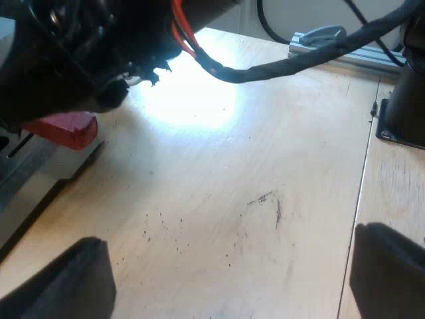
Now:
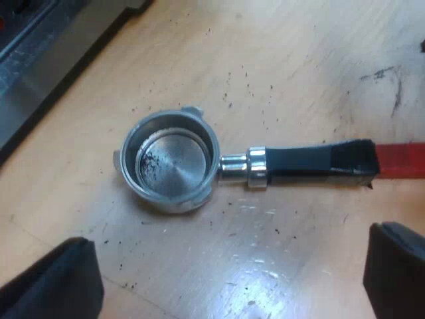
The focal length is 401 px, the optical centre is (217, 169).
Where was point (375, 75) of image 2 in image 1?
[259, 200]
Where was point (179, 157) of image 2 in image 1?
hidden
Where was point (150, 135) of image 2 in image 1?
hidden
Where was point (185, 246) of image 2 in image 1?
out of view
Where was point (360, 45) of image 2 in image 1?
[245, 180]
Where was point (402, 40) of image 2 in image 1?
[275, 172]
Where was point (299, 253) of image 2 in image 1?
out of view
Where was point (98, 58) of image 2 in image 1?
[38, 221]
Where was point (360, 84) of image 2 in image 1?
[249, 207]
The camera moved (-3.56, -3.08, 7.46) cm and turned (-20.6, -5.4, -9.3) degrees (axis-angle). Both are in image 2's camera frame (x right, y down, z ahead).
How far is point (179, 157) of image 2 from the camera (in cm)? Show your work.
Match in image 1: hidden, so can't triangulate
Estimated depth ~ 25.9 cm
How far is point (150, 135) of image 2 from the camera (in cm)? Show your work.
Match in image 1: hidden, so can't triangulate
Estimated depth ~ 25.8 cm
